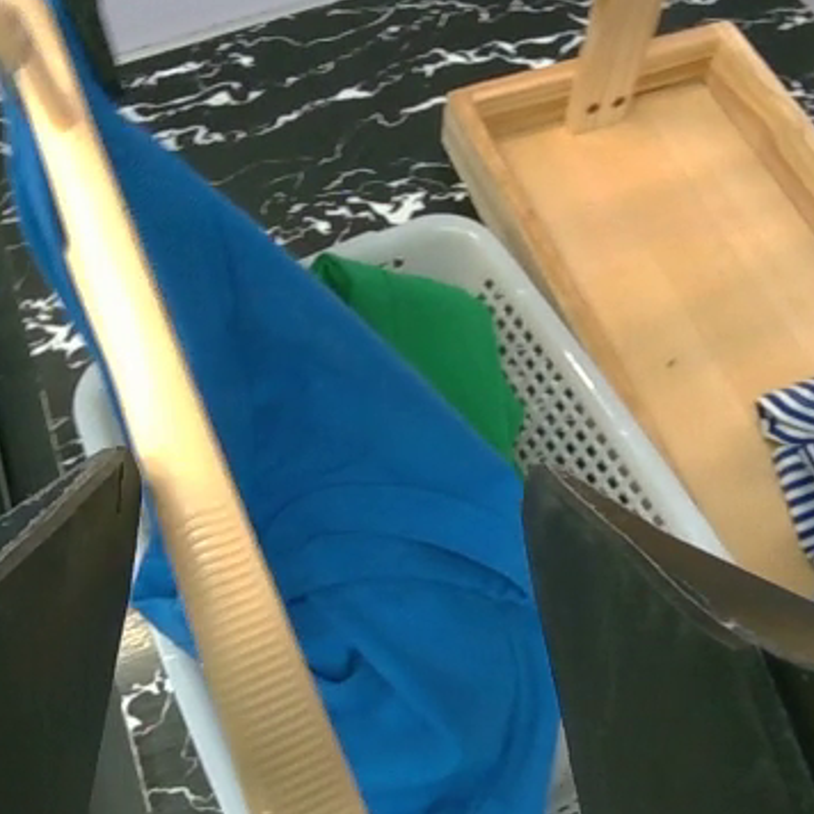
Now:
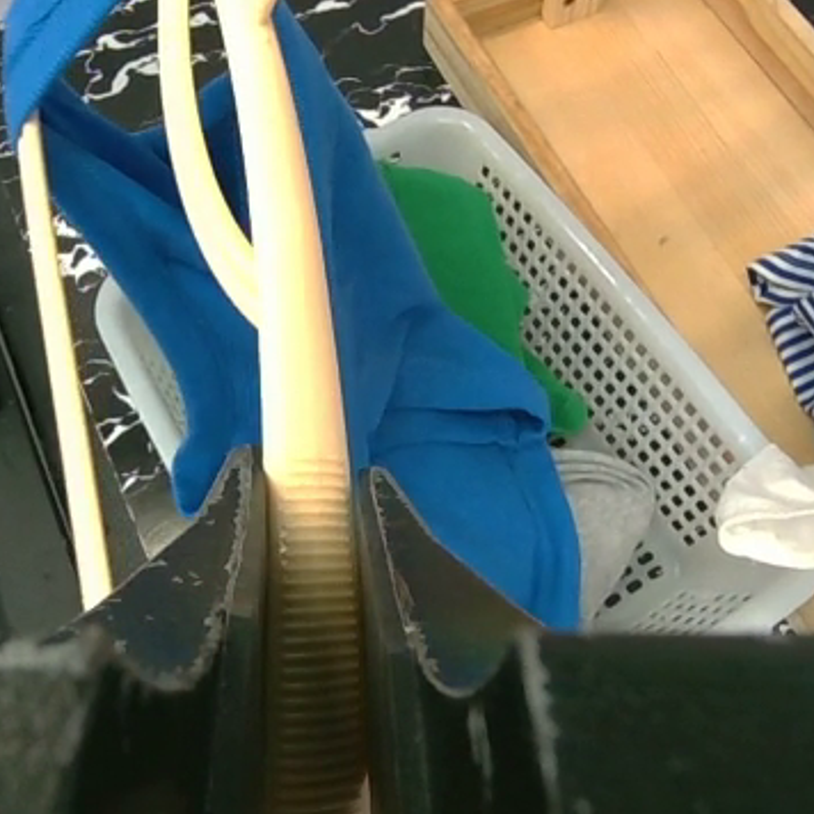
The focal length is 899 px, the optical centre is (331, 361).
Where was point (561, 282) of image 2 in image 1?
[558, 405]
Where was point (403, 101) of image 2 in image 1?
[416, 197]
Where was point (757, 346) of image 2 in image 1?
[762, 482]
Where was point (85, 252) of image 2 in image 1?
[77, 329]
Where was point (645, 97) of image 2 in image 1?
[664, 212]
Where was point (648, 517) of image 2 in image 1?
hidden
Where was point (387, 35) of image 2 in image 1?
[407, 128]
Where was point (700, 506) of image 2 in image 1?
hidden
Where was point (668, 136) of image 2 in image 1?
[684, 254]
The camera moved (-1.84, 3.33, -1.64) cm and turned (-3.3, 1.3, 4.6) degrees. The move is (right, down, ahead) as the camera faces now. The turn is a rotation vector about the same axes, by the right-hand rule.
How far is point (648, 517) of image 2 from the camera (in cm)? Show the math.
Match in image 1: hidden, so can't triangulate
Estimated depth ≈ 51.4 cm
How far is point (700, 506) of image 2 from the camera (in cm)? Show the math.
Match in image 1: hidden, so can't triangulate
Estimated depth ≈ 50.0 cm
